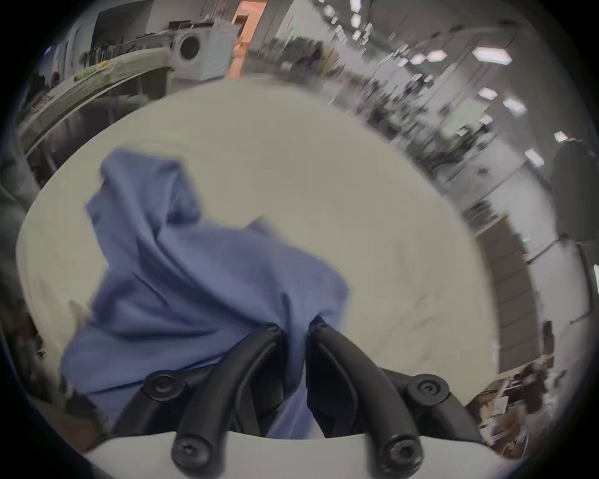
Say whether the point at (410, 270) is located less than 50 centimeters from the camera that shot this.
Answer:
Yep
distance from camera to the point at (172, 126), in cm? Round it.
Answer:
The distance between the lens and the point at (172, 126) is 24 centimeters.
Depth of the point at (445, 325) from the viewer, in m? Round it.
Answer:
Measured from the camera, the point at (445, 325) is 0.32 meters away.
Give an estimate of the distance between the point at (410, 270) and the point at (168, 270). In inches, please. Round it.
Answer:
The distance from the point at (410, 270) to the point at (168, 270) is 16 inches.
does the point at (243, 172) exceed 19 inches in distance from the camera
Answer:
Nope
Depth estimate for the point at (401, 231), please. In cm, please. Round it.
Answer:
The point at (401, 231) is at a depth of 40 centimeters.
